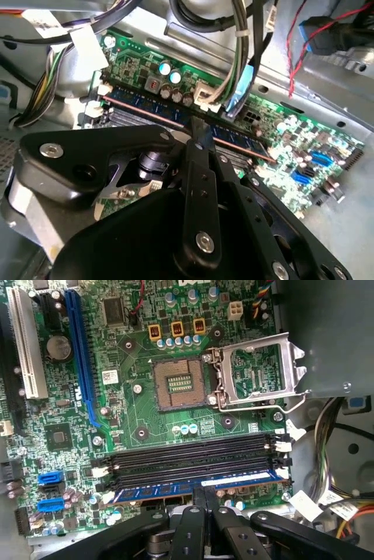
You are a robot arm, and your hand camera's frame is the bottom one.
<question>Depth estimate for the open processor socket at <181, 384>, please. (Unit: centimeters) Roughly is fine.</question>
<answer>20 cm</answer>
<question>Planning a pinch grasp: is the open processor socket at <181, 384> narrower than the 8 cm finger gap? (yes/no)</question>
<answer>yes</answer>
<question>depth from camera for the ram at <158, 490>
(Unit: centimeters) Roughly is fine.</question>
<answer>19 cm</answer>
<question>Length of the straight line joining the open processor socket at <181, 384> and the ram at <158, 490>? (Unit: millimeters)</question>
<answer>90 mm</answer>
